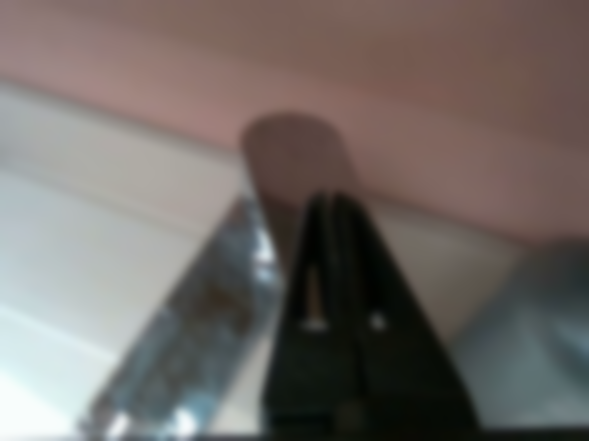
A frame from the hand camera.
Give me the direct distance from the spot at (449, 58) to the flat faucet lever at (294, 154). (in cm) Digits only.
8.5
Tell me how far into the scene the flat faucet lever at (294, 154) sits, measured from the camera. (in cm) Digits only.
15.1
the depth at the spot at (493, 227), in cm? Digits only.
22.9
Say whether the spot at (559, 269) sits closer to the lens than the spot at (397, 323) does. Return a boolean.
false
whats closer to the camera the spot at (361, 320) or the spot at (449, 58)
spot at (361, 320)
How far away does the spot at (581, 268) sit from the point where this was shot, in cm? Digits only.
15.0
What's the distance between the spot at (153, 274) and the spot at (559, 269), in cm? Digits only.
24.3
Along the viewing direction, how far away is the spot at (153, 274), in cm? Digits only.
28.2
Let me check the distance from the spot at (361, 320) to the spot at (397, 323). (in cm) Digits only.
1.0
